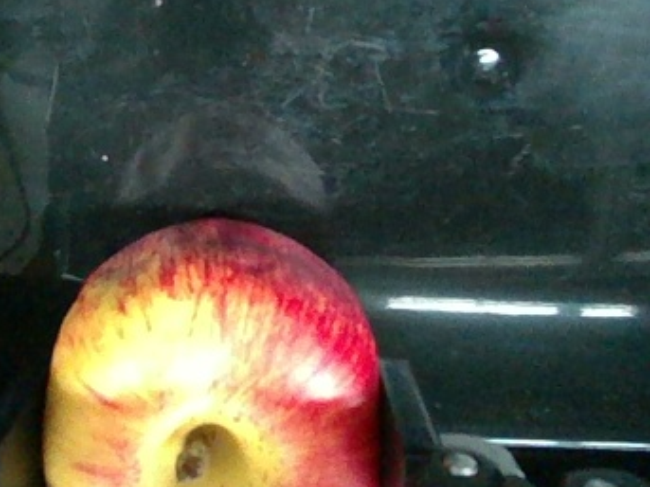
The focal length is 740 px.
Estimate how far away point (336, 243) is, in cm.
18.7
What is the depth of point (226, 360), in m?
0.12
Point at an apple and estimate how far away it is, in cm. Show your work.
Position in the image: (215, 400)
Edge pixels: (43, 427), (379, 395)
Size in pixels = √((379 − 43)² + (427 − 395)²) = 338 px
True size ≈ 6.1 cm
Distance = focal length × true size / size in pixels = 740 × 6.1 / 338 = 13.4 cm
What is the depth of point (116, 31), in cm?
16.8
